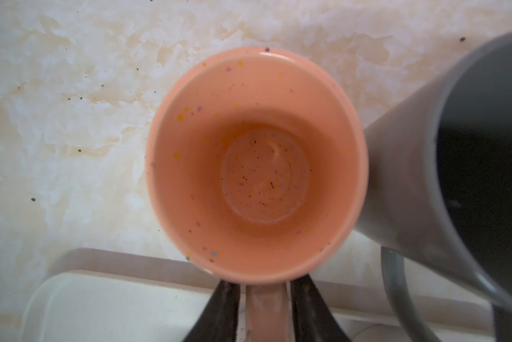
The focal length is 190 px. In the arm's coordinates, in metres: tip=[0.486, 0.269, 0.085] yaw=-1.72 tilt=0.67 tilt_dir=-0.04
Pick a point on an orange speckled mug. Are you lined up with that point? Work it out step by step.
Orange speckled mug: at (255, 165)
Where the gripper would land if lowered straight down: (261, 271)
Offset right in the picture ~ -0.009 m
Offset up in the picture ~ 0.058 m
Picture right, in the arm's axes = (cos(yaw), sin(yaw)) = (cos(-1.72), sin(-1.72)) = (-0.149, -0.989)
Picture up, in the arm's axes = (-sin(yaw), cos(yaw)) = (0.989, -0.149)
Move = offset right * picture right + offset up * picture up = -0.009 * (-0.149, -0.989) + 0.058 * (0.989, -0.149) = (0.059, 0.000) m
Target = tip + move = (0.486, 0.269) + (0.059, 0.000) = (0.545, 0.269) m
Distance to move = sqrt(0.059**2 + 0.000**2) = 0.059 m
Lined up (within 0.02 m)? 0.059 >= 0.02, so no
